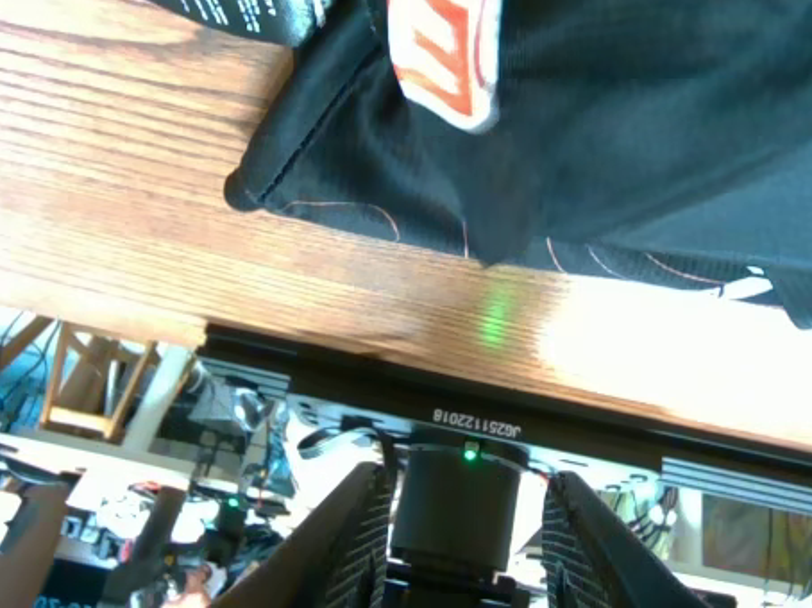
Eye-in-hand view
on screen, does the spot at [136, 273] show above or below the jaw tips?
Above
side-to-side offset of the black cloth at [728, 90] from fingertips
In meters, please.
Right: 0.051 meters
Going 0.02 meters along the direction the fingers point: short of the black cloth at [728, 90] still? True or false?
True
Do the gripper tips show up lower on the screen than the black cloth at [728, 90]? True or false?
True
